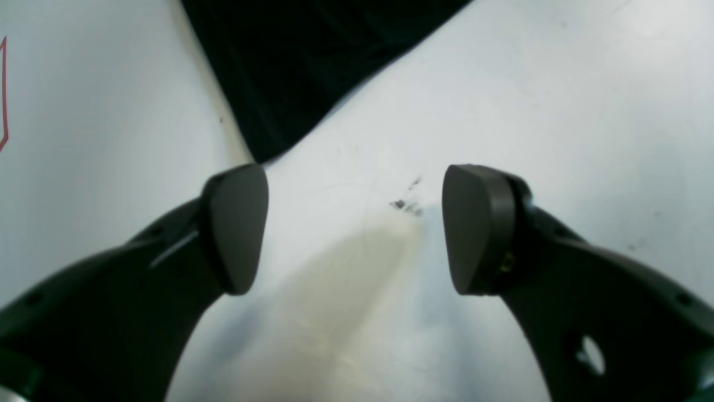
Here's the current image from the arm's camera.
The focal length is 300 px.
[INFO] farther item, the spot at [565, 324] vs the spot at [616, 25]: the spot at [616, 25]
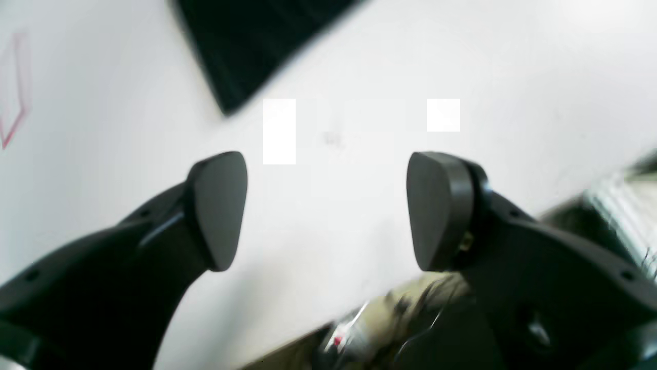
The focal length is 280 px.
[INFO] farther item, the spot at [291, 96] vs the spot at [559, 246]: the spot at [291, 96]
